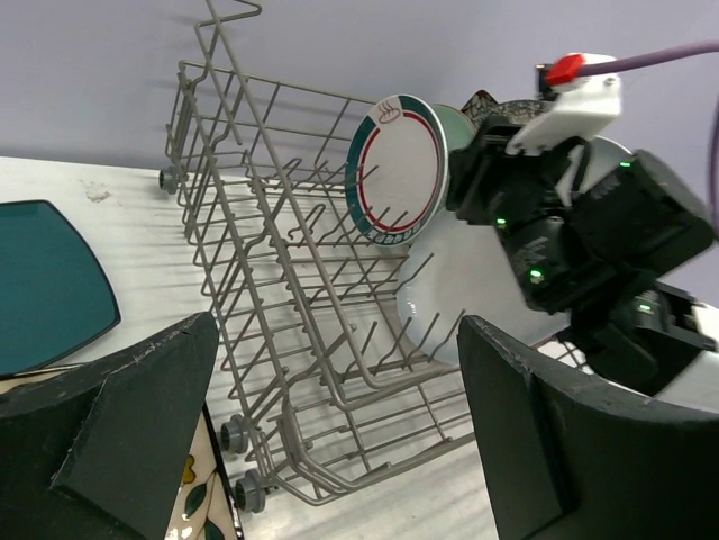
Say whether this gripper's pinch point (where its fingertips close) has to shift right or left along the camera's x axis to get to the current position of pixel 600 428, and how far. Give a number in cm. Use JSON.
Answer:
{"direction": "right", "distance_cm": 4.2}

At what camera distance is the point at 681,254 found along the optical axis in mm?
265

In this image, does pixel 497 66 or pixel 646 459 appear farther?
pixel 497 66

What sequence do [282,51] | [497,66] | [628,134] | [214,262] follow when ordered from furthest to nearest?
[628,134], [497,66], [282,51], [214,262]

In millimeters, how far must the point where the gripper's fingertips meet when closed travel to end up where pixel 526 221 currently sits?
233

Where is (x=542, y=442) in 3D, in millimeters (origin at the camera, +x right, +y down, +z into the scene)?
(36, 32, 83)

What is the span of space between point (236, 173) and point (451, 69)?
35.2cm

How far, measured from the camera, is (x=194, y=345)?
0.131 metres

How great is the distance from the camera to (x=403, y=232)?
1.927ft

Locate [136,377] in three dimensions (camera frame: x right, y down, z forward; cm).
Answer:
(-4.7, 2.3, 9.6)

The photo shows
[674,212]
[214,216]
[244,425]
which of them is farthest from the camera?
[214,216]

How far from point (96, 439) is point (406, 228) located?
1.722 ft

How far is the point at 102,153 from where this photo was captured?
55.0 cm

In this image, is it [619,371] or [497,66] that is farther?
[497,66]

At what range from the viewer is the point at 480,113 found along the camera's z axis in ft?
2.056

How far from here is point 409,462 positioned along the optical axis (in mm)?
319

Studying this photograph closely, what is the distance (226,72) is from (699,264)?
0.832 meters

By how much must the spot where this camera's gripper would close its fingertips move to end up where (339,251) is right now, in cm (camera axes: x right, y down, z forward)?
(-1.0, -4.9, 47.3)

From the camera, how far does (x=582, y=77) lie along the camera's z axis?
0.962ft

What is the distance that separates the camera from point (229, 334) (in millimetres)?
490

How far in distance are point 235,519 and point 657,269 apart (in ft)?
1.223

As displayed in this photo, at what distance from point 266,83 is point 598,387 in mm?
554

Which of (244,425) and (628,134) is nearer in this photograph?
(244,425)

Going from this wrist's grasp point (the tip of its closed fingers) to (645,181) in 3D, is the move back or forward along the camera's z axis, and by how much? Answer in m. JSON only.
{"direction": "forward", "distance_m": 0.111}

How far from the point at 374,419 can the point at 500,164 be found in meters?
0.307

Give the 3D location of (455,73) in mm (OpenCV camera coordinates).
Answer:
(158, -303, 665)

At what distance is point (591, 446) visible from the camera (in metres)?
0.066
